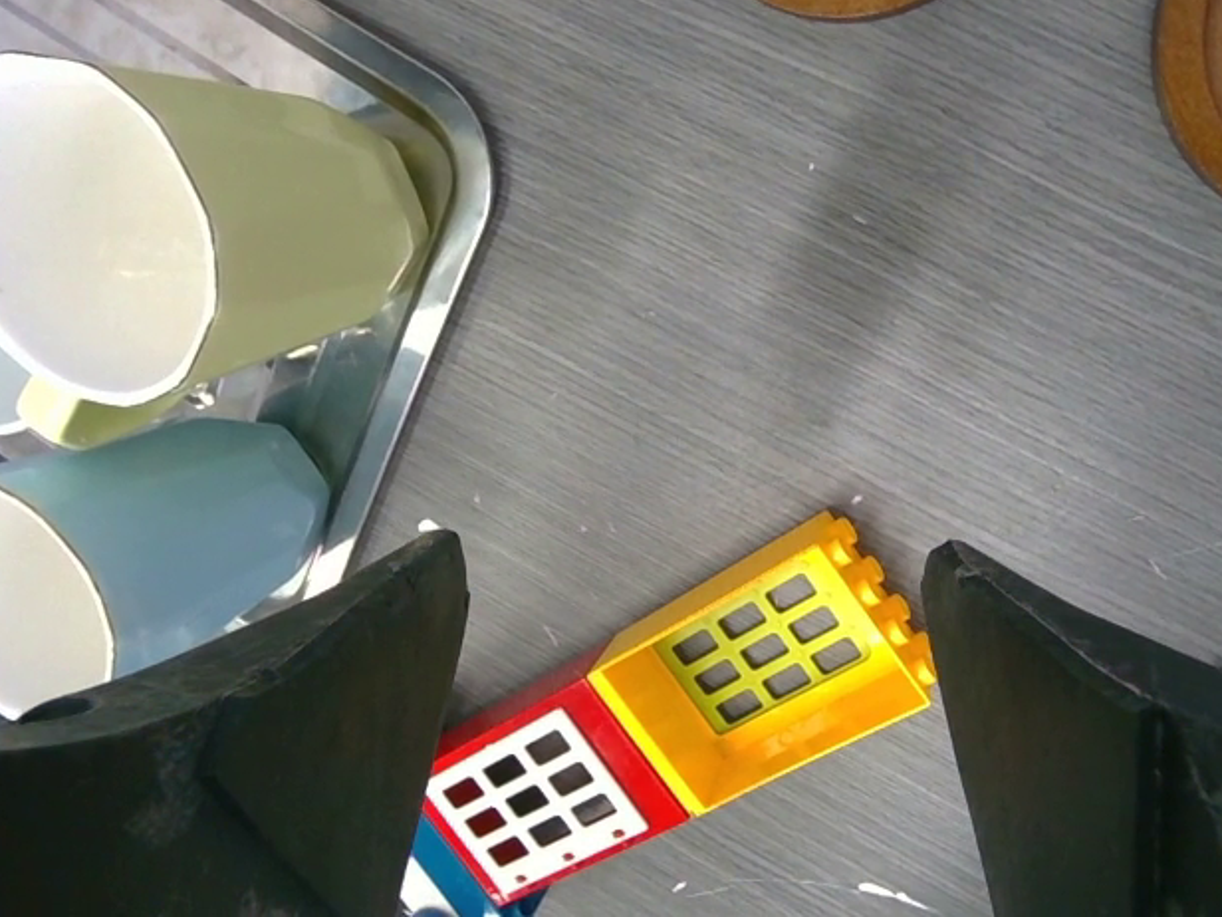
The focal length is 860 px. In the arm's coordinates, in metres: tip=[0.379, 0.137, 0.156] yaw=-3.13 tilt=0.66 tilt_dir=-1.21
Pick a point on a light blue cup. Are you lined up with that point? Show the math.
Light blue cup: pixel (92, 558)
Going straight down, the gripper lands at: (812, 398)
Offset right in the image ≈ -0.191 m
Offset up in the image ≈ -0.036 m
Image right, in the arm's axes = (cos(yaw), sin(yaw)) = (cos(-3.13), sin(-3.13)) = (-1.000, -0.012)
Image up, in the arm's axes = (-sin(yaw), cos(yaw)) = (0.012, -1.000)
Move = offset right * image right + offset up * image up = -0.191 * (-1.000, -0.012) + (-0.036) * (0.012, -1.000) = (0.191, 0.038) m
New position = tip + move = (0.379, 0.137) + (0.191, 0.038) = (0.570, 0.175) m
Length of the move = sqrt(0.191^2 + 0.038^2) = 0.195 m
Lined up (within 0.02 m)? 0.195 >= 0.02, so no
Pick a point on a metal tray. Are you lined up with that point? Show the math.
Metal tray: pixel (215, 22)
Going straight down, the gripper lands at: (812, 398)
Offset right in the image ≈ -0.215 m
Offset up in the image ≈ 0.126 m
Image right, in the arm's axes = (cos(yaw), sin(yaw)) = (cos(-3.13), sin(-3.13)) = (-1.000, -0.012)
Image up, in the arm's axes = (-sin(yaw), cos(yaw)) = (0.012, -1.000)
Move = offset right * image right + offset up * image up = -0.215 * (-1.000, -0.012) + 0.126 * (0.012, -1.000) = (0.217, -0.123) m
New position = tip + move = (0.379, 0.137) + (0.217, -0.123) = (0.596, 0.014) m
Length of the move = sqrt(0.217^2 + (-0.123)^2) = 0.249 m
Lined up (within 0.02 m)? 0.249 >= 0.02, so no
